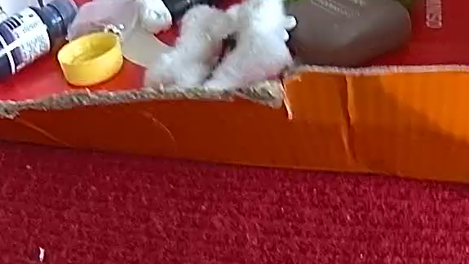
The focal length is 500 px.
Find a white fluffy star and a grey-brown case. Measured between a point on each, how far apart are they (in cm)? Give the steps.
White fluffy star: pixel (234, 44), depth ≈ 20.1 cm
Grey-brown case: pixel (348, 25), depth ≈ 19.4 cm
Offset in the image plane ≈ 4.6 cm
Depth offset = 20.1 - 19.4 = 0.7 cm
Straight-line distance = √(offset in the image plane² + depth offset²) = √(4.6² + 0.7²) = 4.7 cm
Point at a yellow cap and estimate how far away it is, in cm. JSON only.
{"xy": [91, 60], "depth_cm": 20.6}
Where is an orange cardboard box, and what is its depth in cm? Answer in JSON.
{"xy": [389, 126], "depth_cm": 13.7}
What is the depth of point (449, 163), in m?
0.153
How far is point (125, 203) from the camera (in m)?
0.171
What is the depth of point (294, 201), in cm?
16.5
